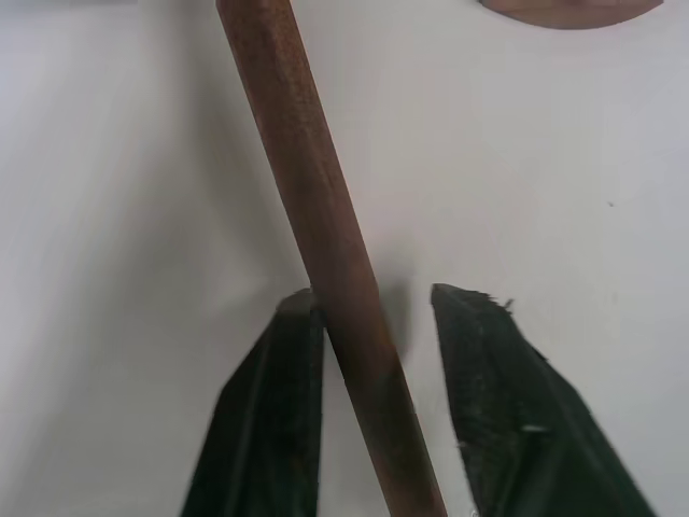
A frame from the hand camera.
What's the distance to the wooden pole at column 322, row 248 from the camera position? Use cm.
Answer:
Its depth is about 8.0 cm.
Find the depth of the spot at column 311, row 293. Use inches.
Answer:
Approximately 3.6 in.
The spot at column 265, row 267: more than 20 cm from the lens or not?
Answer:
No
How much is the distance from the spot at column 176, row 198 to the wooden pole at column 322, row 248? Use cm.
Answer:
Looks like 5.0 cm.
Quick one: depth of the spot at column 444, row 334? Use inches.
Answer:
Around 3.4 in.
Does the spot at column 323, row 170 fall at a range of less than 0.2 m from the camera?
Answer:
Yes
